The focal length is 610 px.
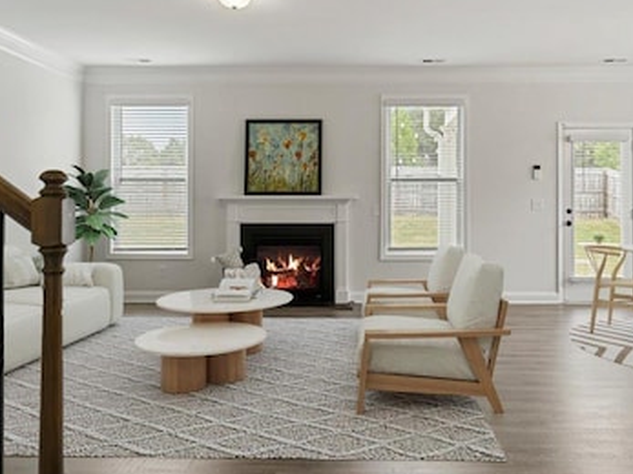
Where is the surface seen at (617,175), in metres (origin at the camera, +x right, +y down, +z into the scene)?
(3.66, -0.74, 7.12)

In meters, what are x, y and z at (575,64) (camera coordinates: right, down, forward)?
(3.10, -2.06, 6.99)

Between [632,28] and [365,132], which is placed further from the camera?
[365,132]

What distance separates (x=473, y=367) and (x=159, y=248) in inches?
202

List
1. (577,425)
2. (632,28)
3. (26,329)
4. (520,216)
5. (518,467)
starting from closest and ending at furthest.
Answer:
1. (518,467)
2. (577,425)
3. (26,329)
4. (632,28)
5. (520,216)

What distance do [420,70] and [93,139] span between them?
162 inches

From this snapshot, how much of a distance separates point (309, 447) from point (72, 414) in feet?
4.83

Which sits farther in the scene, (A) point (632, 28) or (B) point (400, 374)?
(A) point (632, 28)

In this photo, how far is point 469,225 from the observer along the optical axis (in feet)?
24.1

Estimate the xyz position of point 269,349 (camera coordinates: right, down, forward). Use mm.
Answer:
(-381, 926, 5175)

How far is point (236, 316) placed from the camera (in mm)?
5121

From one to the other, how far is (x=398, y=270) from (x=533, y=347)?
252 centimetres

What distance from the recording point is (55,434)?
68.6 inches

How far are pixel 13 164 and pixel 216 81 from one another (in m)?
2.47

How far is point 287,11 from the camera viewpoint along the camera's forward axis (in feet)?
17.2

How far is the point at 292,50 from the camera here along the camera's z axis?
656cm

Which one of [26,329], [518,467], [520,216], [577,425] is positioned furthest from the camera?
[520,216]

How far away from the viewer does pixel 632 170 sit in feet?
23.2

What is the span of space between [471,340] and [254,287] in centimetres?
201

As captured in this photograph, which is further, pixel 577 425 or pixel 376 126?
pixel 376 126

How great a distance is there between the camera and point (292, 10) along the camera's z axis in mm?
5185

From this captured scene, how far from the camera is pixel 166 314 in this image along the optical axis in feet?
22.3

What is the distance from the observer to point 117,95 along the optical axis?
770 centimetres
